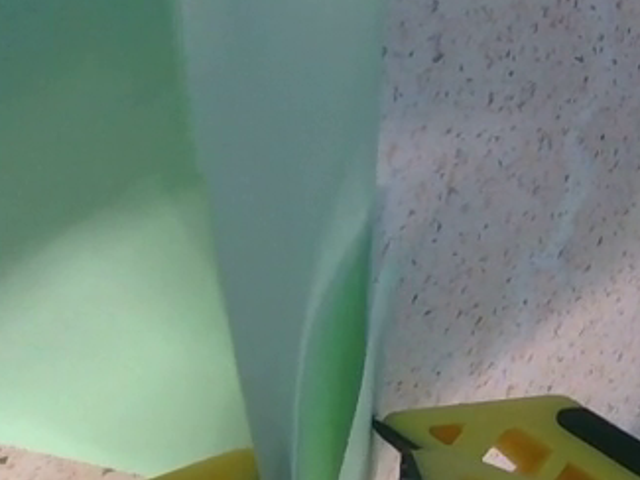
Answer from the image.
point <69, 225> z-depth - 11.1 cm
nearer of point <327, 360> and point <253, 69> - Point <253, 69>
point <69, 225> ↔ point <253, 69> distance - 3.9 cm
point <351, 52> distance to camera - 14.3 cm
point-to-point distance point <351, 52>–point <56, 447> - 8.6 cm
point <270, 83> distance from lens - 13.0 cm
